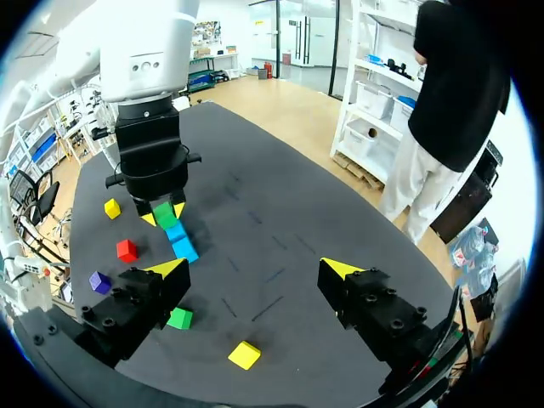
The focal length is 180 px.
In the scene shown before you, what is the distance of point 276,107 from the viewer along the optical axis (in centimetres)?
237.0

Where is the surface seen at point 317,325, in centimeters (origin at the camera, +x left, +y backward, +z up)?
(-8.2, -20.4, -18.6)

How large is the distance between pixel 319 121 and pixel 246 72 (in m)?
2.983

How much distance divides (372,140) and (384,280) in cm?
145.5

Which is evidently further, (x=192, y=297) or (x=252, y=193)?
(x=252, y=193)

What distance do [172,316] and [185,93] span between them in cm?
388.2

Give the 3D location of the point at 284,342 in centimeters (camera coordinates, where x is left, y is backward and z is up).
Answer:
(-3.3, -19.0, -20.4)

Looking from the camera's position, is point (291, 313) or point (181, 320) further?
point (291, 313)

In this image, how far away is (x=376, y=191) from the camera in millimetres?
1317

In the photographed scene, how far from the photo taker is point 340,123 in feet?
4.400

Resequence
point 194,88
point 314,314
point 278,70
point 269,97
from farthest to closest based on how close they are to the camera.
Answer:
point 278,70 > point 194,88 > point 269,97 > point 314,314

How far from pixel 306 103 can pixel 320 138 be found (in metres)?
1.097

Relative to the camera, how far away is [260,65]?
356.3 centimetres

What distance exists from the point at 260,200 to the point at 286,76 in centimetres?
419.8

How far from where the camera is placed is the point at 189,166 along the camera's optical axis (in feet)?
1.418

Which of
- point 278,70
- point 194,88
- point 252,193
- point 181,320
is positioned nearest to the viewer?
point 181,320

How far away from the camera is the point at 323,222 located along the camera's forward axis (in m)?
0.320

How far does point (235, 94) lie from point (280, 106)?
3.213 ft

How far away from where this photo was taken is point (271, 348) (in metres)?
0.185

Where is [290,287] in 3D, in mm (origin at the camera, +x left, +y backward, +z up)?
(-45, -247, -136)

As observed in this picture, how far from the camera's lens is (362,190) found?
52.34 inches

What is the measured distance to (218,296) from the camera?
23.8 cm

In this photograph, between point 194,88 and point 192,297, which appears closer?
point 192,297
